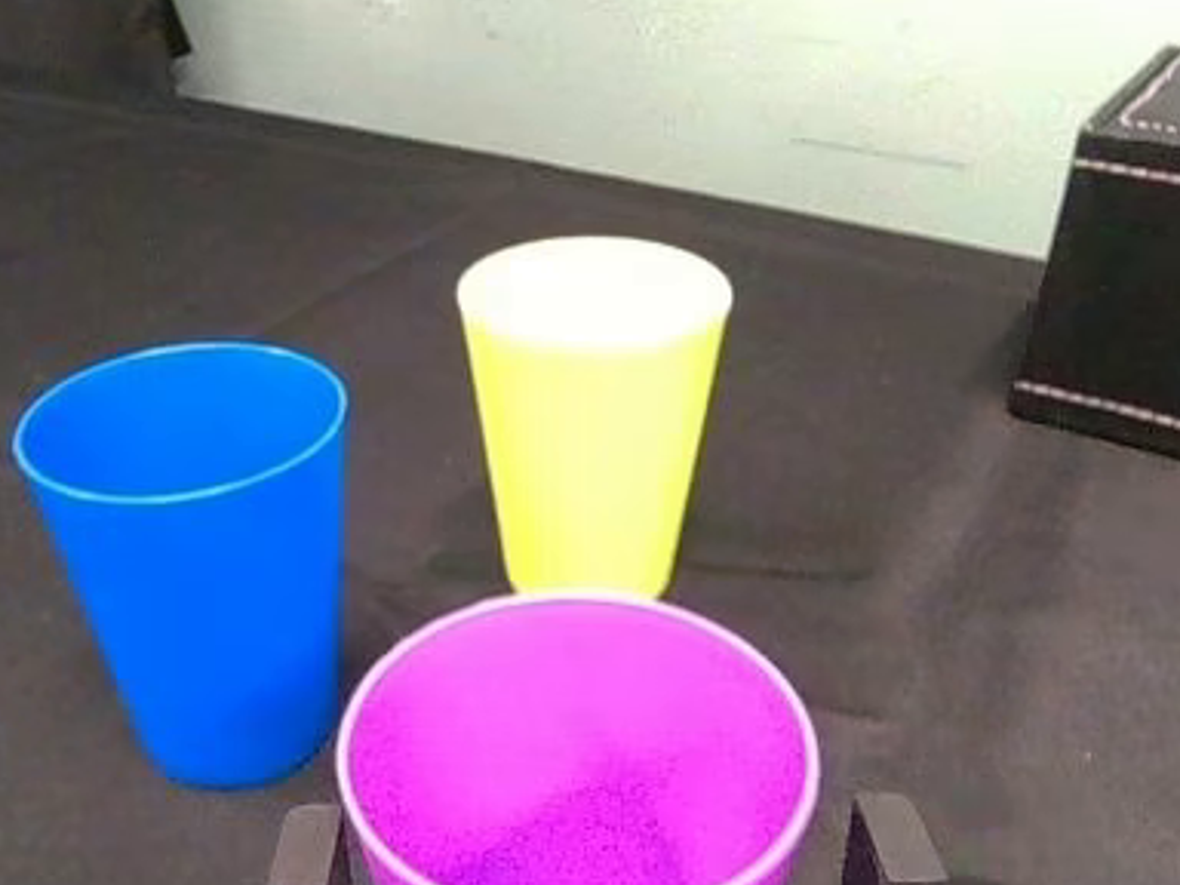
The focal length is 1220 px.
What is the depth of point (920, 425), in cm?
39.9
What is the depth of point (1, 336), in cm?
45.9
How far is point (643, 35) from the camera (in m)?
0.844
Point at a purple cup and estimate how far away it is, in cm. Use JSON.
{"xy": [582, 769], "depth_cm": 20.2}
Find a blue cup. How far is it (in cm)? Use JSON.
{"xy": [185, 468], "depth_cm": 27.1}
